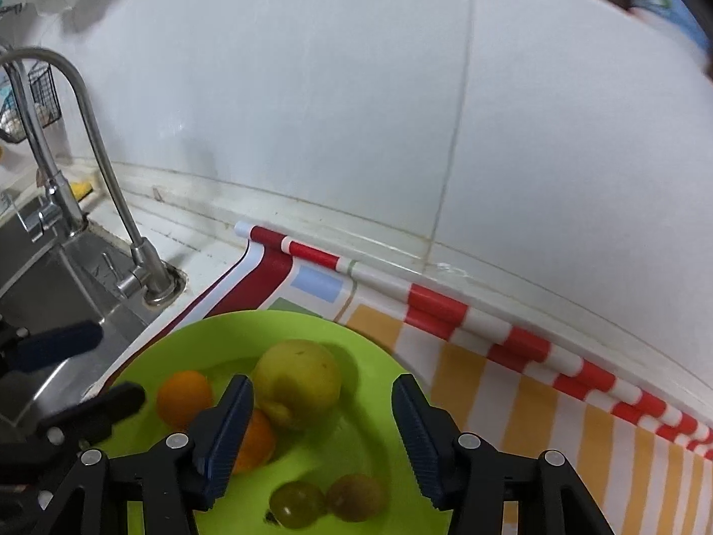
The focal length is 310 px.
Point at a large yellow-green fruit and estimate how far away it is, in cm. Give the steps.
Location: (297, 377)
Edges: (265, 412), (328, 350)
Apparent size = √((328 - 265)² + (412 - 350)²) = 88 px
True size ≈ 4.7 cm
Distance from the camera = focal length × true size / apparent size = 310 × 4.7 / 88 = 16.6 cm
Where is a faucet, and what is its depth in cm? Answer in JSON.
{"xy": [148, 272], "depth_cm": 25.0}
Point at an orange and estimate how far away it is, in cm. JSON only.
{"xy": [185, 392], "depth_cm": 15.9}
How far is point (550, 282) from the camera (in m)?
0.163
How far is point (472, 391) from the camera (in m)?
0.189
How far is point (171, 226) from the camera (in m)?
0.325
